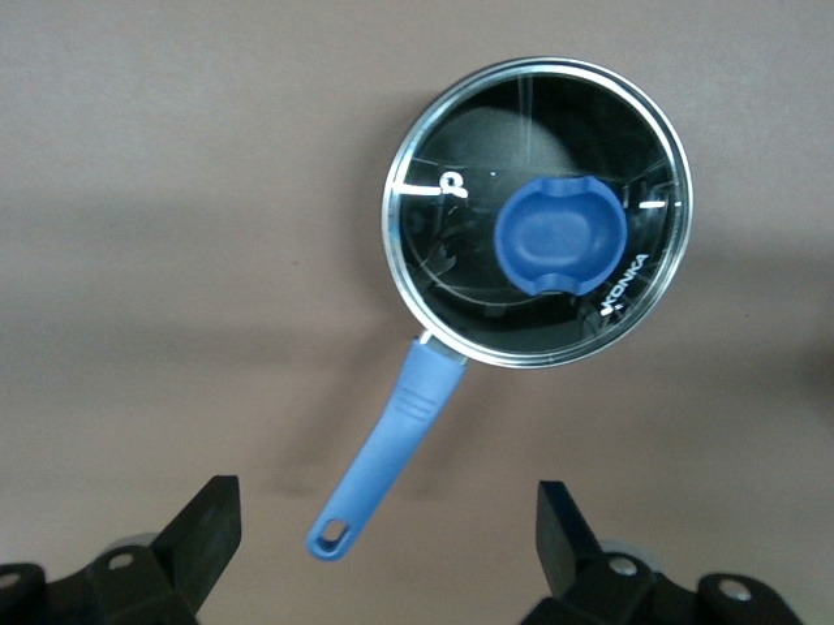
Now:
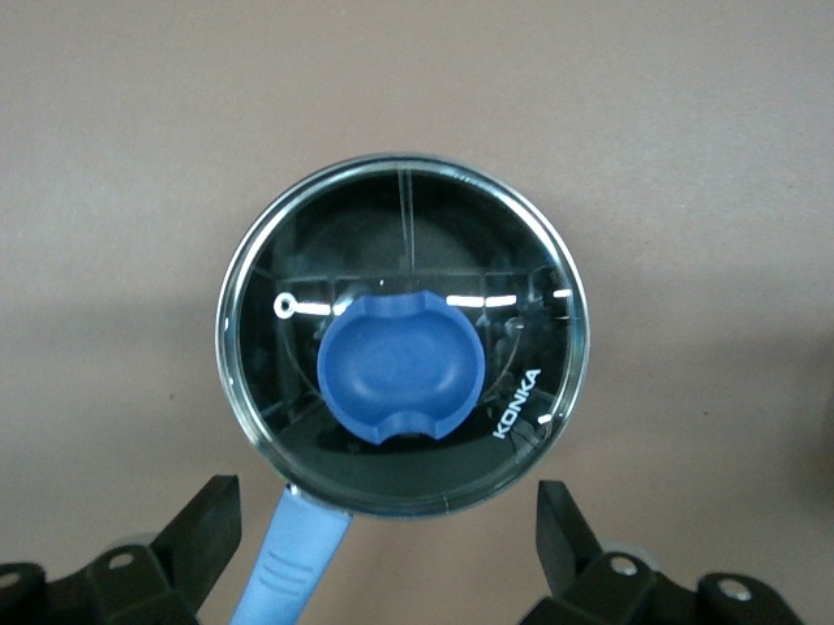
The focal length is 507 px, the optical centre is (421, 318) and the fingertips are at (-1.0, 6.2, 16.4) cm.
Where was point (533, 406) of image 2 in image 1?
[636, 285]
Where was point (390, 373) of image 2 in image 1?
[548, 241]
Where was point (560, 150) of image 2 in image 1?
[667, 68]
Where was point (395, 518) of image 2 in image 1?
[507, 366]
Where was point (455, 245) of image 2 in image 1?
[560, 149]
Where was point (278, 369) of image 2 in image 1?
[431, 235]
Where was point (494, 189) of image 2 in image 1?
[631, 97]
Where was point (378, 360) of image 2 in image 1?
[540, 229]
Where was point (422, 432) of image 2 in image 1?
[567, 291]
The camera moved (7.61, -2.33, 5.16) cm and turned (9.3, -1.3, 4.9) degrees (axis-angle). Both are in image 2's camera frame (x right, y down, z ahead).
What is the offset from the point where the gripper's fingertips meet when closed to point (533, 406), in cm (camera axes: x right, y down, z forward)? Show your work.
Match in image 1: (636, 285)
Lens distortion: small
With the camera's turn undone = (636, 285) rotated by (-9.3, 1.3, -4.9) degrees = (650, 349)
Shift in x = 650 − 533 = 117 px
Pixels from centre = 650 − 421 = 229 px
Depth = (focal length × move right − pixels from centre × move ahead) / shift = (507 × 7.61 − 229 × 5.16) / 117 = (3858.27 − 1181.64) / 117 = 2676.63 / 117 = 22.9 cm
Right of the camera = (x − centre x) × depth / focal length = (533 − 421) × 22.9 / 507 = 5.1 cm
Down from the camera = (y − centre y) × depth / focal length = (406 − 318) × 22.9 / 507 = 4.0 cm
Offset = (right, down, depth) − fingertips = (5.1, 4.0, 22.9) − (-1.0, 6.2, 16.4) = (6.1, -2.2, 6.5) cm
Would the fingertips close on that exact spot? no
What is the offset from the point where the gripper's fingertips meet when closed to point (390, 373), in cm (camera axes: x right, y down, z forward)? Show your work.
Match in image 1: (548, 241)
Lens distortion: small
With the camera's turn undone = (548, 241) rotated by (-9.3, 1.3, -4.9) degrees = (555, 313)
Shift in x = 555 − 390 = 165 px
Pixels from centre = 555 − 421 = 134 px
Depth = (focal length × move right − pixels from centre × move ahead) / shift = (507 × 7.61 − 134 × 5.16) / 165 = (3858.27 − 691.44) / 165 = 3166.83 / 165 = 19.2 cm
Right of the camera = (x − centre x) × depth / focal length = (390 − 421) × 19.2 / 507 = -1.2 cm
Down from the camera = (y − centre y) × depth / focal length = (373 − 318) × 19.2 / 507 = 2.1 cm
Offset = (right, down, depth) − fingertips = (-1.2, 2.1, 19.2) − (-1.0, 6.2, 16.4) = (-0.2, -4.1, 2.8) cm
Would the fingertips close on that exact spot? no
